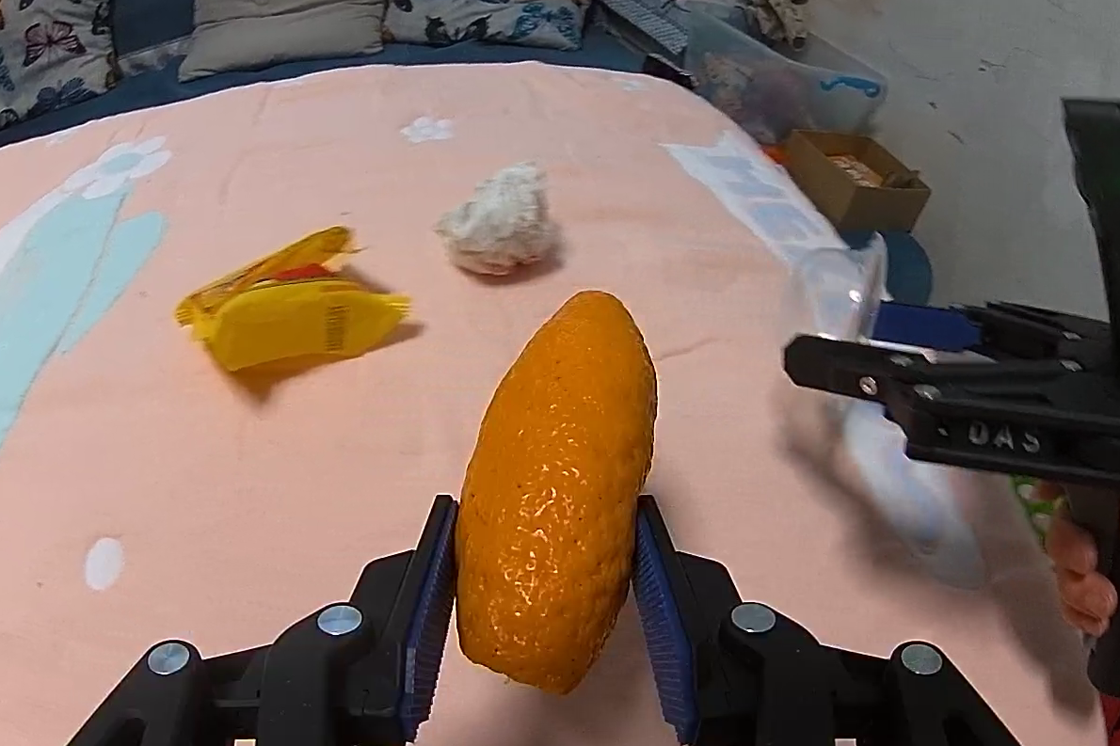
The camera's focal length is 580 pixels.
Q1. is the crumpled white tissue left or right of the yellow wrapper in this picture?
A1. right

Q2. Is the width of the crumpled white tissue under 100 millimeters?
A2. Yes

